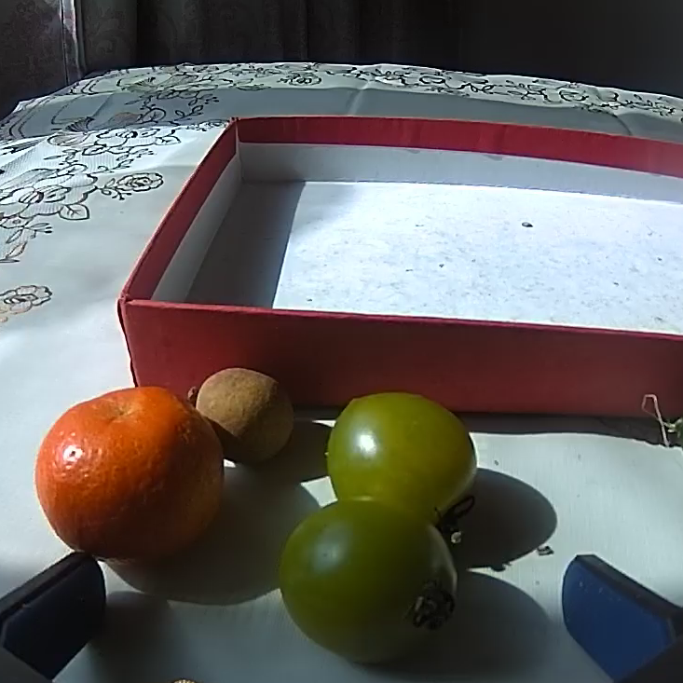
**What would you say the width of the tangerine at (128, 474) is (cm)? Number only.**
4.3

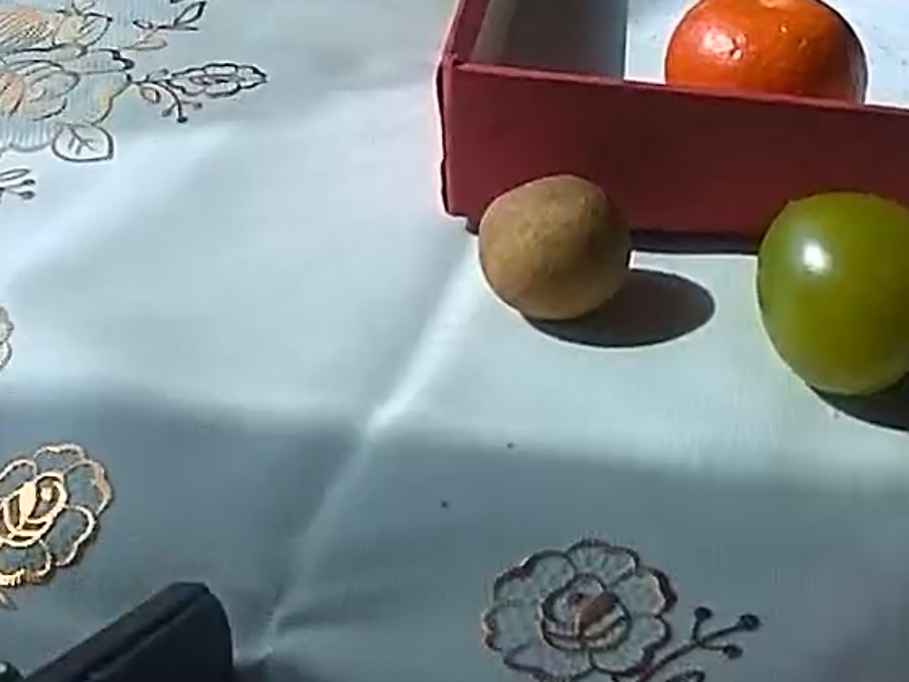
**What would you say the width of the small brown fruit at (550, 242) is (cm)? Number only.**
2.6

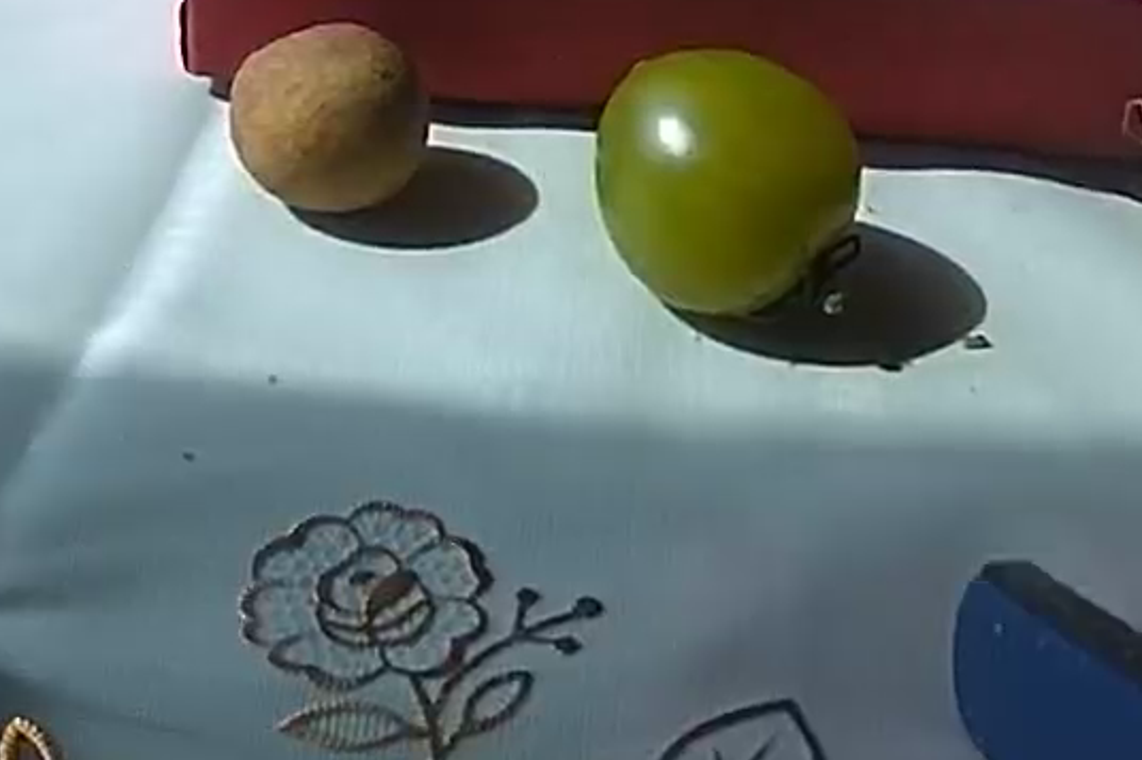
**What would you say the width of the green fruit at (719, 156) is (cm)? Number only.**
3.3

